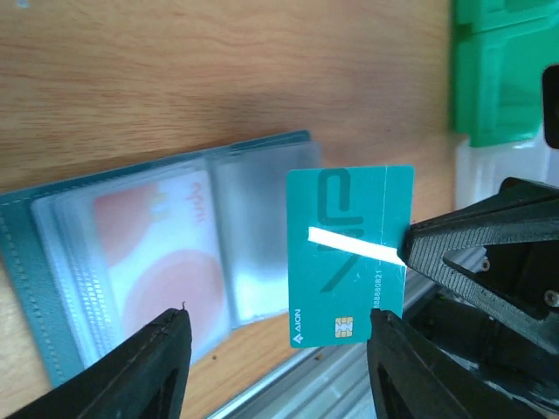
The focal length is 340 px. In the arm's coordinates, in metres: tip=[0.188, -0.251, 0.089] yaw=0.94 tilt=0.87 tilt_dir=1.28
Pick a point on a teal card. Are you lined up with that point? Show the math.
Teal card: at (348, 213)
Where the gripper would land if it went straight down: (155, 264)
Gap right in the image ~ 0.060 m
Gap up in the image ~ 0.021 m
Image right, in the arm's axes = (cos(yaw), sin(yaw)) = (cos(0.94), sin(0.94)) = (0.590, 0.808)
Image up, in the arm's axes = (-sin(yaw), cos(yaw)) = (-0.808, 0.590)
Move = gap right * image right + gap up * image up = 0.060 * (0.590, 0.808) + 0.021 * (-0.808, 0.590) = (0.018, 0.061) m
New position = tip + move = (0.188, -0.251) + (0.018, 0.061) = (0.206, -0.190) m
Length of the move = sqrt(0.018**2 + 0.061**2) = 0.064 m
Lined up (within 0.02 m)? 0.064 >= 0.02, so no
